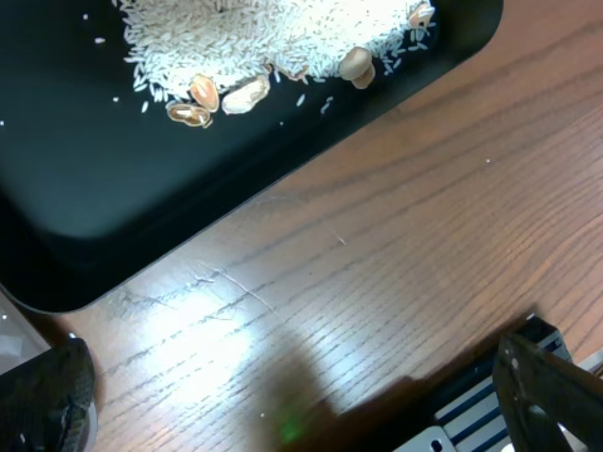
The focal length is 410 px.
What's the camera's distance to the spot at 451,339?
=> 288mm
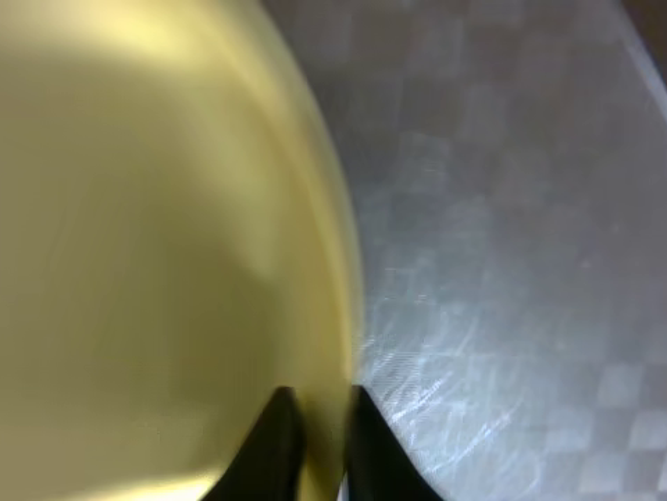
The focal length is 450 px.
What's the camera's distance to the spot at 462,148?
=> 100mm
